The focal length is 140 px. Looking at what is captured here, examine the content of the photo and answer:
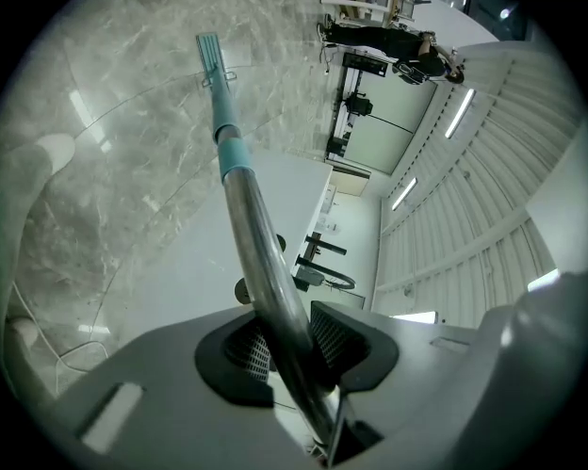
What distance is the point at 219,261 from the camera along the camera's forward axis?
530 millimetres

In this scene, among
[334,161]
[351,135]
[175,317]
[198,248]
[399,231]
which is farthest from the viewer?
[334,161]

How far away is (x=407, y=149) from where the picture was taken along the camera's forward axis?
11.519ft

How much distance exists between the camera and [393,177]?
4485 millimetres

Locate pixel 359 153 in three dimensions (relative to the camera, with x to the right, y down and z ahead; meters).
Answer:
(2.358, -2.927, 4.457)

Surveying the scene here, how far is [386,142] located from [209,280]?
5.78 m

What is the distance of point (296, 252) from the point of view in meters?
0.57

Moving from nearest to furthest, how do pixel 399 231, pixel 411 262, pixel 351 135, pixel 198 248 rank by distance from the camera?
pixel 198 248 → pixel 411 262 → pixel 399 231 → pixel 351 135

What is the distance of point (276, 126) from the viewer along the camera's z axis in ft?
3.41

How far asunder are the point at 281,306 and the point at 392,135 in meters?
5.74

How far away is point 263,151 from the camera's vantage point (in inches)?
36.90

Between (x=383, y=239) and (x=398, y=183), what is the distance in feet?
7.83

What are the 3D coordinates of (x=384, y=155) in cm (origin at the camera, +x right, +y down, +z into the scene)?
(321.5, -280.7, 414.8)

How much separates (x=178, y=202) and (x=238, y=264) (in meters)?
0.40

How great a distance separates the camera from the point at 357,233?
14.611 ft

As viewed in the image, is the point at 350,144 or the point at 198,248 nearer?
the point at 198,248

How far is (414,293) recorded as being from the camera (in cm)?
207.5

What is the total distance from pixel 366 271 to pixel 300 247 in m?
4.04

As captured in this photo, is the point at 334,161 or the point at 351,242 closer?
the point at 351,242

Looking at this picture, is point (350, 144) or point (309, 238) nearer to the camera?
point (309, 238)

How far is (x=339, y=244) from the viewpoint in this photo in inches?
166.48

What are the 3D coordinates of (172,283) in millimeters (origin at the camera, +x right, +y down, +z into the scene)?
(-496, 201, 463)

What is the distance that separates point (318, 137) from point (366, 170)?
10.140ft
